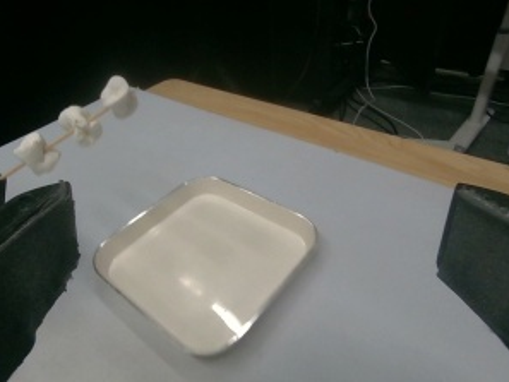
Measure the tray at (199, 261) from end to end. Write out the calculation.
Real span ~ 14.4 cm
Edge pixels: (149, 316), (252, 194)
Span in pixels = sqrt((252 - 149)**2 + (316 - 194)**2) = 160 px
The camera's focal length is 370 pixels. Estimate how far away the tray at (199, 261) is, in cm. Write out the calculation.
Distance = focal length * real span / span in pixels = 370 * 14.4 / 160 = 33.3 cm
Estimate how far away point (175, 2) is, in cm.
125.0
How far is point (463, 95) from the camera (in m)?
1.722
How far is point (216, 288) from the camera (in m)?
0.294
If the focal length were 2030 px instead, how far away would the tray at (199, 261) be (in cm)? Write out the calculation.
Distance = focal length * real span / span in pixels = 2030 * 14.4 / 160 = 182.7 cm
